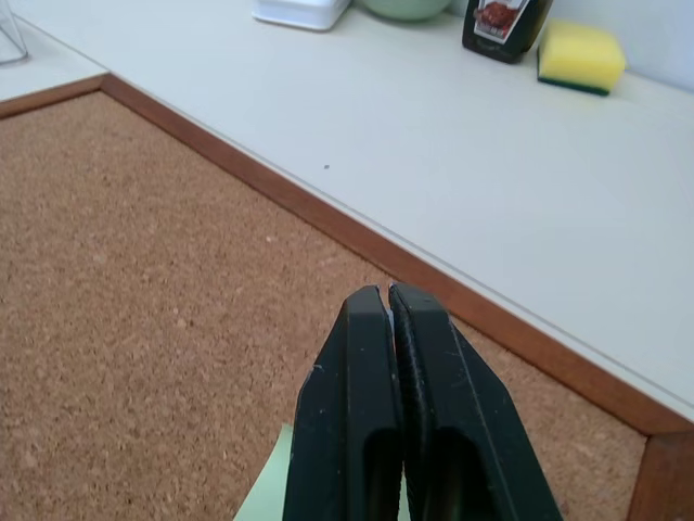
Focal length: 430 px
Order the spot at pixel <551, 307> and the spot at pixel <648, 68> by distance to the camera: which is closest? Answer: Of the spot at pixel <551, 307> and the spot at pixel <648, 68>, the one in front from the camera's view is the spot at pixel <551, 307>.
Estimate depth: the spot at pixel <177, 342>. In mm, please. Answer: The camera is separated from the spot at pixel <177, 342> by 160mm.
Checking: how far is the spot at pixel <213, 394> from my camera right now? In mm, please. Answer: In this image, the depth of the spot at pixel <213, 394> is roughly 148mm.
Say the depth of the spot at pixel <80, 238>. In mm, please. Answer: The distance from the camera to the spot at pixel <80, 238> is 192mm.
Can you tell if the spot at pixel <220, 499> is more than 50mm away from the camera? True or false? Answer: true
